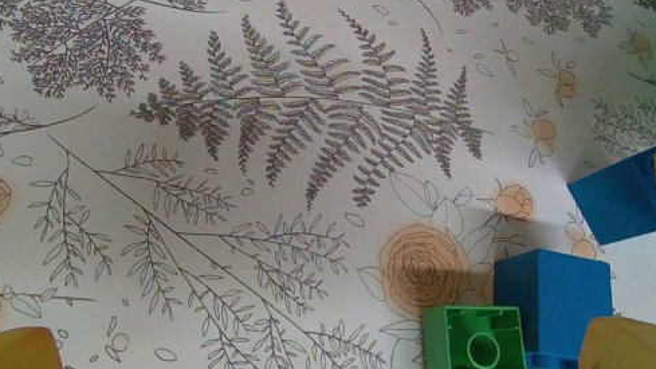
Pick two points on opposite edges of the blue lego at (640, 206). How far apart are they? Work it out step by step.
Real span ≈ 3.1 cm
Edge pixels: (622, 161), (651, 231)
Apparent span = √((651 - 622)² + (231 - 161)²) = 76 px
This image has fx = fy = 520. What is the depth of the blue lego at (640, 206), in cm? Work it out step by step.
Depth = focal length · real span / apparent span = 520 · 3.1 / 76 = 21.2 cm
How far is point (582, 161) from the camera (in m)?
0.256
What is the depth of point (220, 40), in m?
0.237
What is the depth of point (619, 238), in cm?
23.0
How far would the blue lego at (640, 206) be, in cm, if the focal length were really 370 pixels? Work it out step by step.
Depth = focal length · real span / apparent span = 370 · 3.1 / 76 = 15.1 cm
